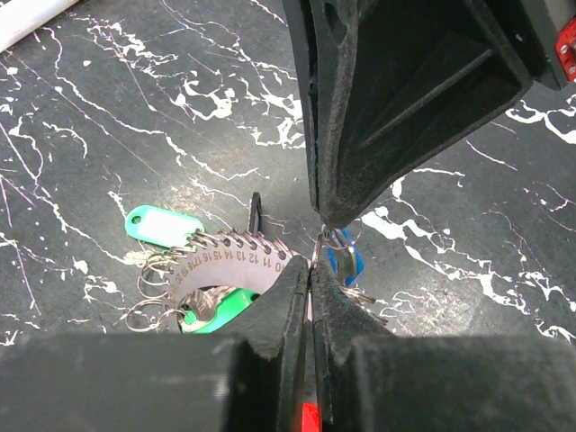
The spot at pixel (54, 322) and the spot at pixel (333, 81): which one is nearer to the camera?
Answer: The spot at pixel (333, 81)
So how far away from us is the spot at pixel (238, 221) in this picture? No need to be exact. Write numbers in words.
Answer: Twenty-four centimetres
If you measured from the camera, how much farther would the spot at pixel (536, 130) be than the spot at pixel (363, 181)? No need to be exact. Write numbers in words.
Answer: Thirteen centimetres
How far back from the lens is the spot at pixel (212, 227)? No need to be exact. Write numbers in words.
Answer: Twenty-four centimetres
